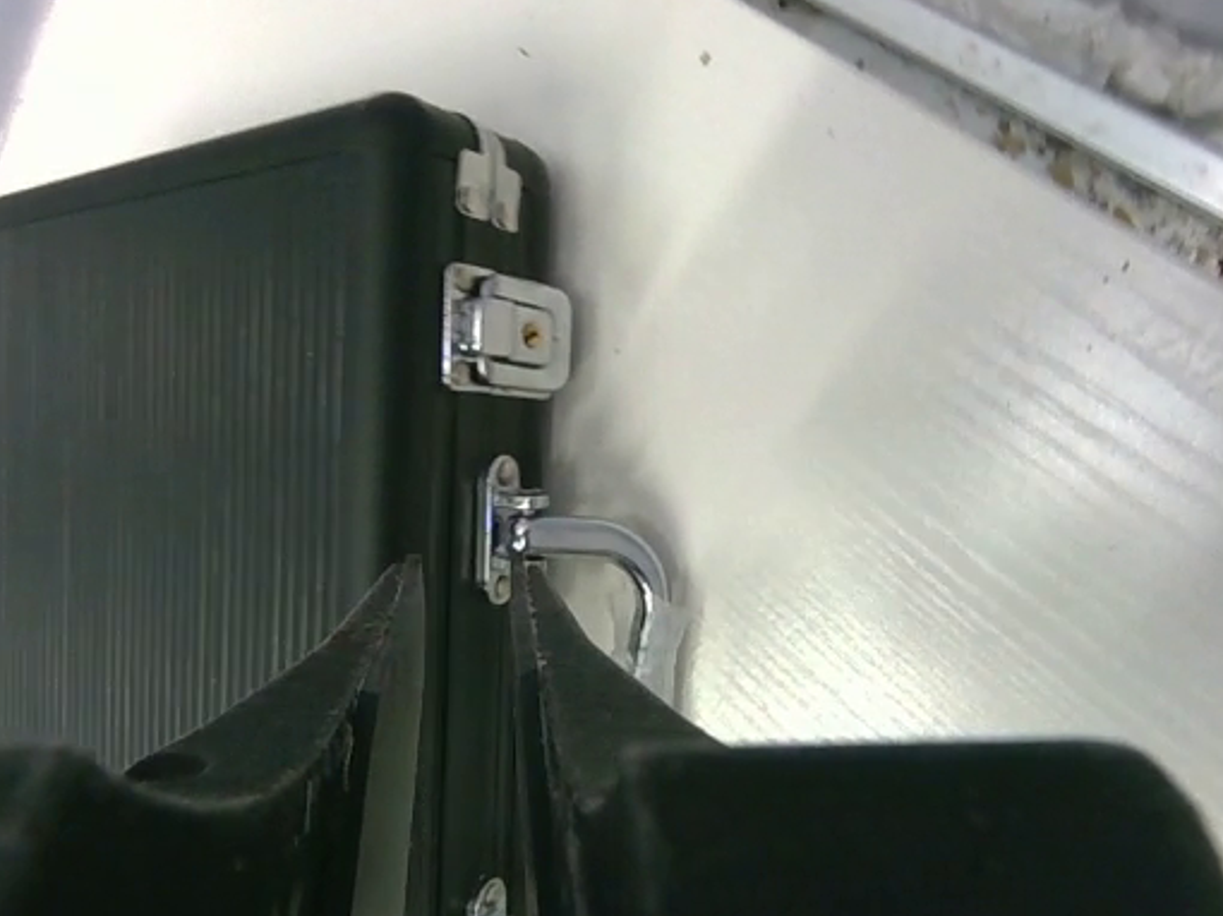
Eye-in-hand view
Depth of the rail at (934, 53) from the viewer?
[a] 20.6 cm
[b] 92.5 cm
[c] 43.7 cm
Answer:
a
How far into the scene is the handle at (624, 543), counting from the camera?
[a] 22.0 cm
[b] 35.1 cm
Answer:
a
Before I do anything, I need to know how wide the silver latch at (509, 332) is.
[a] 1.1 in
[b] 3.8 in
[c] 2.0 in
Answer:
a
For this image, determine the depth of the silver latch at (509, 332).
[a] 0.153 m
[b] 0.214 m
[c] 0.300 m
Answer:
b
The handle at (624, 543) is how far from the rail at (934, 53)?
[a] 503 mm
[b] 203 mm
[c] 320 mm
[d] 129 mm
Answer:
d
